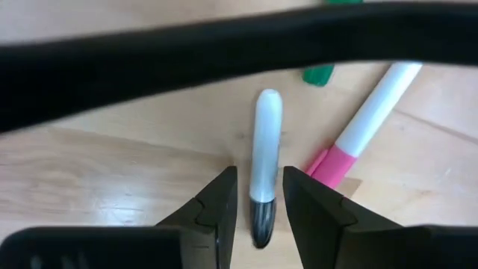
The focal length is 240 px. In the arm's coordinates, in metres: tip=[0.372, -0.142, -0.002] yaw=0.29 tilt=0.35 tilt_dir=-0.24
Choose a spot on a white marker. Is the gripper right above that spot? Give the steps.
White marker: at (264, 161)
Going straight down, the gripper lands at: (262, 179)
Error right in the picture ≈ 0.001 m
Error up in the picture ≈ 0.009 m
Picture right, in the arm's axes = (cos(yaw), sin(yaw)) = (cos(0.29), sin(0.29)) = (0.958, 0.286)
Picture up, in the arm's axes = (-sin(yaw), cos(yaw)) = (-0.286, 0.958)
Move = error right · picture right + error up · picture up = 0.001 · (0.958, 0.286) + 0.009 · (-0.286, 0.958) = (-0.002, 0.009) m
Goal = tip + move = (0.372, -0.142) + (-0.002, 0.009) = (0.370, -0.133) m
Length of the move = √((-0.002)² + 0.009²) = 0.009 m
Lined up (within 0.02 m)? 0.009 < 0.02, so yes
